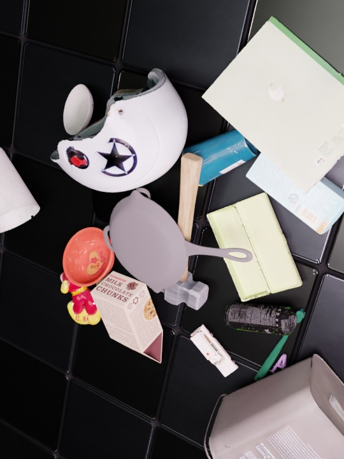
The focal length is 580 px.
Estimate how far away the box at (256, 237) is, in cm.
110.2
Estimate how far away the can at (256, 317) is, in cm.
110.7
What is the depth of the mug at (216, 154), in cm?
106.5
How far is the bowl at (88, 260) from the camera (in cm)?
126.1
